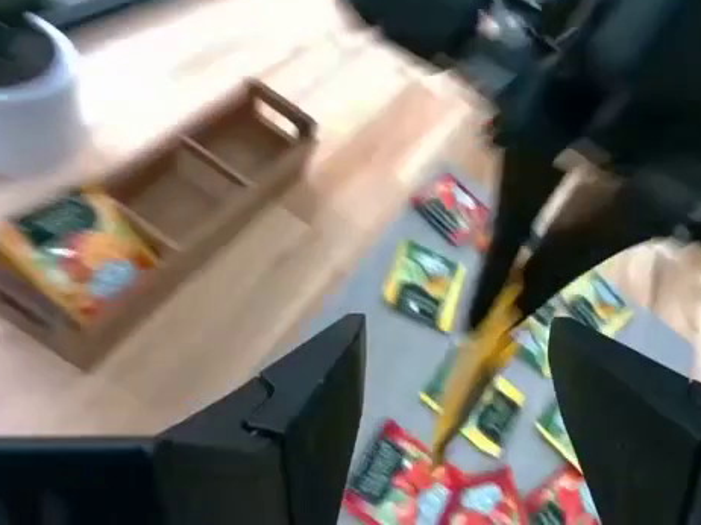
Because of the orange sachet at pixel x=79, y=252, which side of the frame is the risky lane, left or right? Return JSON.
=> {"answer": "left"}
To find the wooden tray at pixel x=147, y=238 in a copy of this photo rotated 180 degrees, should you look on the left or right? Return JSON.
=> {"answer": "right"}
